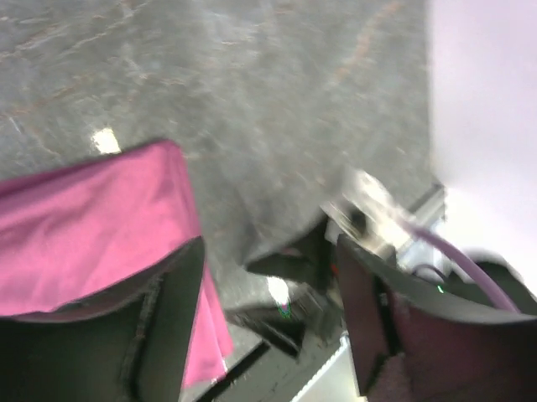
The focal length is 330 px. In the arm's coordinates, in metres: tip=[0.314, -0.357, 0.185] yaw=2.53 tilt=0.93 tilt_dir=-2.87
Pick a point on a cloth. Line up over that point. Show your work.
Cloth: at (85, 226)
Spot straight below the gripper: (139, 192)
Offset right in the picture ~ -0.043 m
Offset up in the picture ~ -0.022 m
Picture right, in the arm's axes = (cos(yaw), sin(yaw)) = (cos(2.53), sin(2.53)) = (-0.819, 0.574)
Picture up, in the arm's axes = (-sin(yaw), cos(yaw)) = (-0.574, -0.819)
Move = offset right * picture right + offset up * picture up = -0.043 * (-0.819, 0.574) + (-0.022) * (-0.574, -0.819) = (0.048, -0.007) m
Target = tip + move = (0.314, -0.357) + (0.048, -0.007) = (0.362, -0.364) m
Length of the move = sqrt(0.048**2 + (-0.007)**2) = 0.049 m
Lined up already (within 0.02 m)? 0.049 >= 0.02, so no
